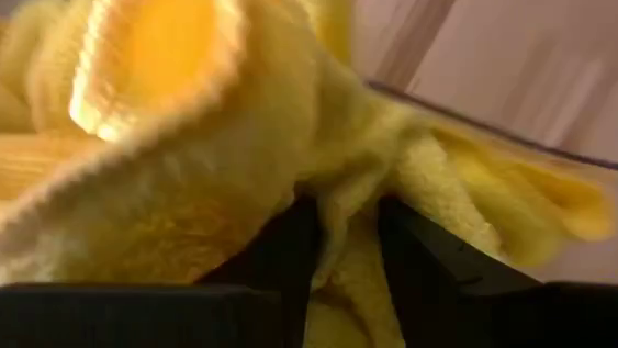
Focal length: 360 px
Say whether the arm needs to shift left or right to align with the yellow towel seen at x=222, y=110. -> It's left for the yellow towel seen at x=222, y=110.
